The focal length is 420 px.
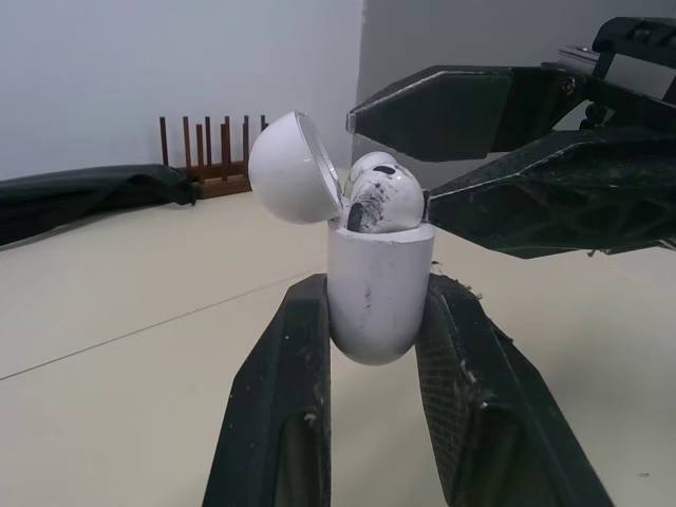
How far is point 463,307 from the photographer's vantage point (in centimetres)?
7.6

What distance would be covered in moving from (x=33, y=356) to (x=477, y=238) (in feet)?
0.872

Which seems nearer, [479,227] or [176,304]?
[479,227]

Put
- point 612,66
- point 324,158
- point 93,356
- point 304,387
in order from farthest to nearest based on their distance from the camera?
point 93,356, point 612,66, point 324,158, point 304,387

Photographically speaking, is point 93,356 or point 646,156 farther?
point 93,356

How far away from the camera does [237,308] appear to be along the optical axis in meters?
0.312

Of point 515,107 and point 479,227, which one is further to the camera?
point 515,107

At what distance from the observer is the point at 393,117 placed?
11.6cm

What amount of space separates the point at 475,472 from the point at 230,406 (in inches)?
1.51

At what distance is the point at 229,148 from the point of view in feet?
2.330

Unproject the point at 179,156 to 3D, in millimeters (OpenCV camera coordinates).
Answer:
(-253, -154, 657)

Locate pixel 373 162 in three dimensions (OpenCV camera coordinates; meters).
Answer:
(0.007, -0.019, 0.085)

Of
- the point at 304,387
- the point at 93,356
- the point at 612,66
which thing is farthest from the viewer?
the point at 93,356

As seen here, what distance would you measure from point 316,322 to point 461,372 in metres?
0.025

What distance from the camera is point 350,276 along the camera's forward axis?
0.078 metres

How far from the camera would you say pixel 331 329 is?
3.39 inches

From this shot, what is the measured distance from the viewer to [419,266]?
0.078 meters

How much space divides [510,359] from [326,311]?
32 mm

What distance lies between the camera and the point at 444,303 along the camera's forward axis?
7.7 centimetres

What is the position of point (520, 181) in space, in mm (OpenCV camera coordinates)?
(36, -15, 85)

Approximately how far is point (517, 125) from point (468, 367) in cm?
9.6

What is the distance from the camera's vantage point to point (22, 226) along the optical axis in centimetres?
40.6

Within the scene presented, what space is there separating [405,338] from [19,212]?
47.5 cm
